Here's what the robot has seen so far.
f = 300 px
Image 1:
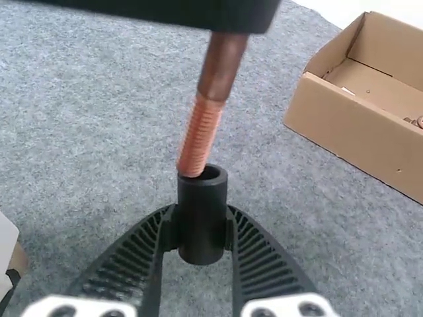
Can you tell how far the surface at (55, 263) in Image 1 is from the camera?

0.214 m

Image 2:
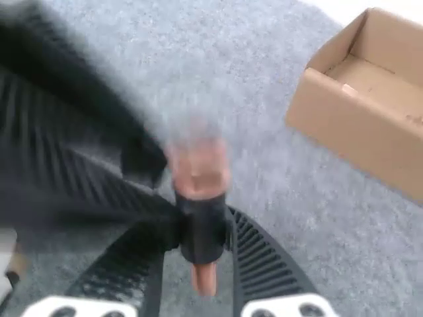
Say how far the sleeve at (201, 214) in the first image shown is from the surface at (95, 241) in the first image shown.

0.147 m

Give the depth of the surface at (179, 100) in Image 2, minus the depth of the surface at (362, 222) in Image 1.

0.062 m

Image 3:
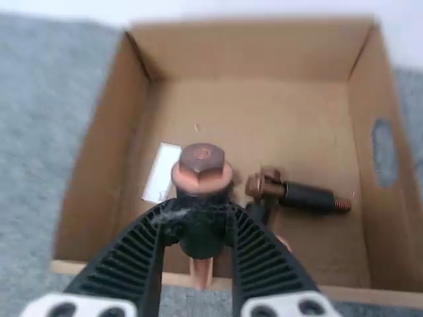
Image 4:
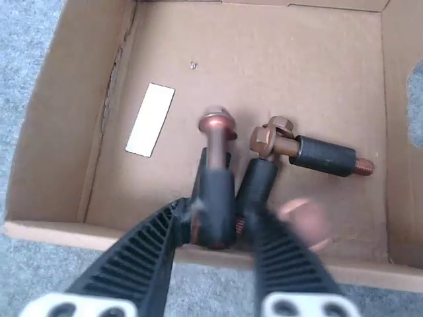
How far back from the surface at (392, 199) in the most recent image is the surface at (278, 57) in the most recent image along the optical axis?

0.036 m

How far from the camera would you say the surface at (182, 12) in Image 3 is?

0.290 m

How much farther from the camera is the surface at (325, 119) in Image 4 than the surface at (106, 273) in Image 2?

0.111 m

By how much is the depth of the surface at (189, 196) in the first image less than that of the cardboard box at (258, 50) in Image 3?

0.132 m

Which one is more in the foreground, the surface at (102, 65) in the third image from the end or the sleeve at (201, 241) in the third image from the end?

the sleeve at (201, 241) in the third image from the end

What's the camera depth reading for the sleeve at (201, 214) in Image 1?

0.116 m

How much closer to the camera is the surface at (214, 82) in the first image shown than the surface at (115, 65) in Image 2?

0.256 m

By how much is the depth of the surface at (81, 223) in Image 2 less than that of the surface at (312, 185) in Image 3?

0.148 m

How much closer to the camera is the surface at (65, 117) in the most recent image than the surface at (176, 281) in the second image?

0.056 m

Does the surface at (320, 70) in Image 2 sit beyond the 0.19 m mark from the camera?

yes

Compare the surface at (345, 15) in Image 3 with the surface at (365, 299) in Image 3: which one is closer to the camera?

the surface at (365, 299) in Image 3

